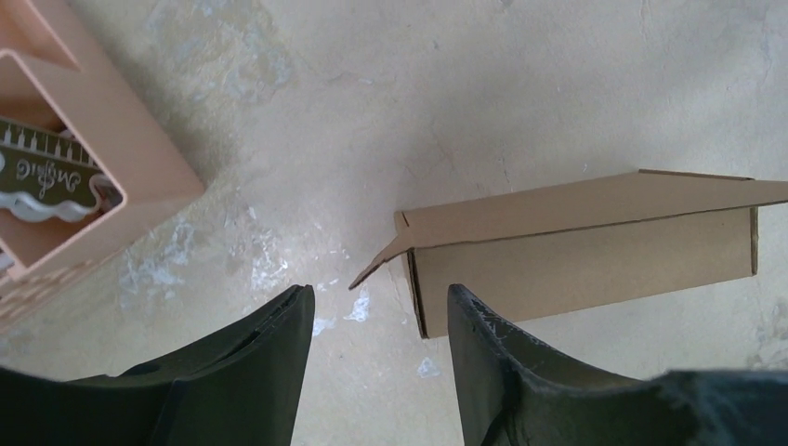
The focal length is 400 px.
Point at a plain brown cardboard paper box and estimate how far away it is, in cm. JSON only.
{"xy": [606, 241], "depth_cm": 19.7}
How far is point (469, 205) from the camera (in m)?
0.266
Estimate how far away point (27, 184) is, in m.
0.188
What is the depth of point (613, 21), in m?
0.273
